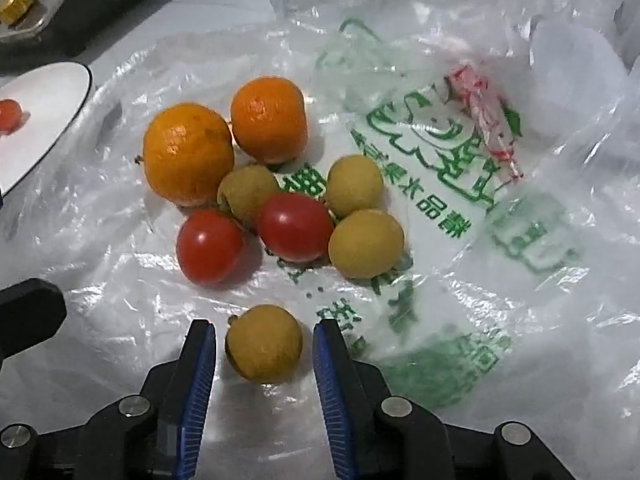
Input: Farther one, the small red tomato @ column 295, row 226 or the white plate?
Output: white plate
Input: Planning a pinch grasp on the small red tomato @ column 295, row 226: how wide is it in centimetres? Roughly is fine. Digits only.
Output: 3
